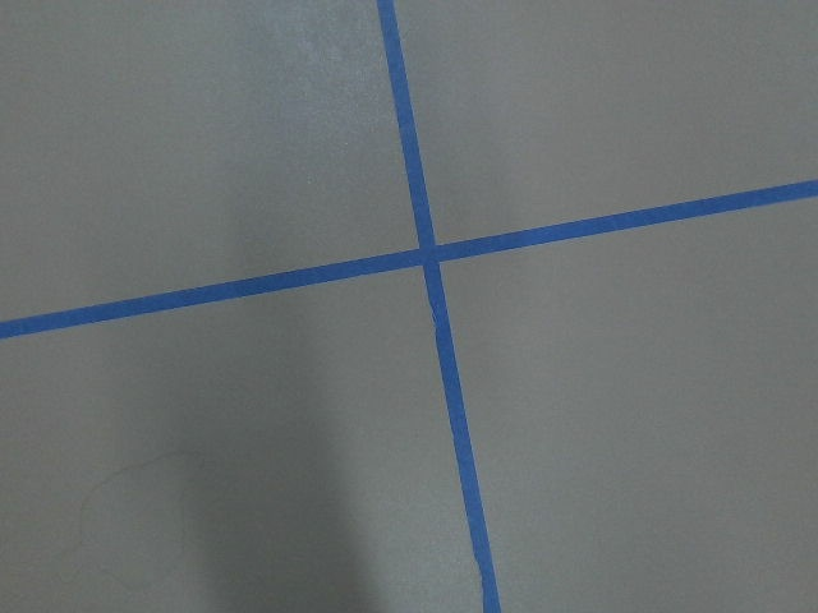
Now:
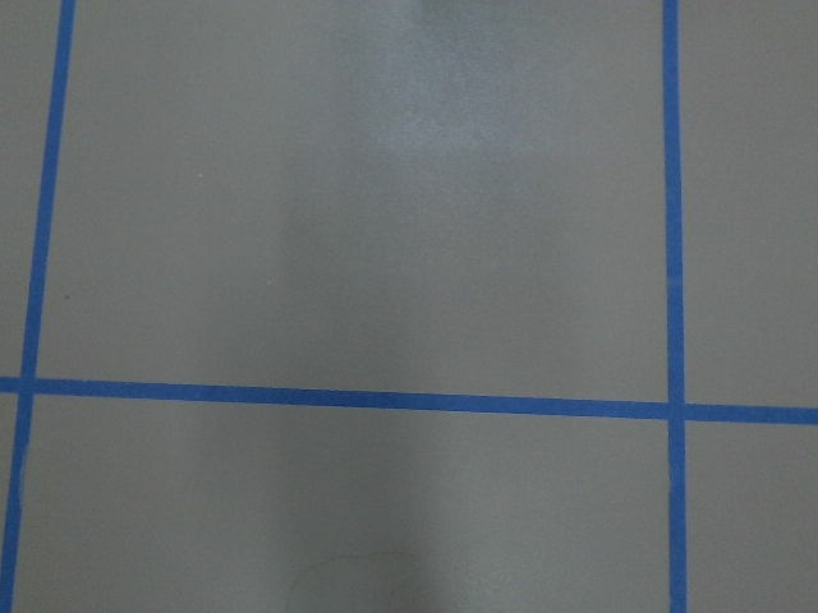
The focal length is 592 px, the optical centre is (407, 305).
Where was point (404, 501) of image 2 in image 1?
[179, 399]
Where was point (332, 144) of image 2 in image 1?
[37, 58]
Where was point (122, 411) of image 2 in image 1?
out of view
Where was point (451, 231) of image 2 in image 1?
[176, 122]
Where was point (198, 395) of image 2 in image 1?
out of view
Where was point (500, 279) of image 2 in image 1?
[234, 160]
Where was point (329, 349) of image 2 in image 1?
[72, 266]
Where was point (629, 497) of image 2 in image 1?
[399, 347]
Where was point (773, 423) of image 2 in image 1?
[524, 247]
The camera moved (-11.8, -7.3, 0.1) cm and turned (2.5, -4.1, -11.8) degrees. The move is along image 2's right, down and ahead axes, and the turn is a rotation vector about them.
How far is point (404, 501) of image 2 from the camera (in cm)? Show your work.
Match in image 1: (179, 399)
Lens distortion: small
Without the rotation = (179, 399) rotated by (-2.5, 4.1, 11.8) degrees = (208, 379)
Disparity in x = 208 - 404 = -196 px
Pixels from centre = 208 - 407 = -199 px
Depth = (focal length * move right - pixels from centre * move ahead) / disparity = (592 * (-11.8) - (-199) * 0.1) / (-196) = (-6985.6 - (-19.9)) / (-196) = -6965.7 / (-196) = 35.5 cm
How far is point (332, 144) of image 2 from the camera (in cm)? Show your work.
Match in image 1: (37, 58)
Lens distortion: small
Without the rotation = (37, 58) rotated by (-2.5, 4.1, 11.8) degrees = (151, 34)
Disparity in x = 151 - 332 = -181 px
Pixels from centre = 151 - 407 = -256 px
Depth = (focal length * move right - pixels from centre * move ahead) / disparity = (592 * (-11.8) - (-256) * 0.1) / (-181) = (-6985.6 - (-25.6)) / (-181) = -6960 / (-181) = 38.5 cm
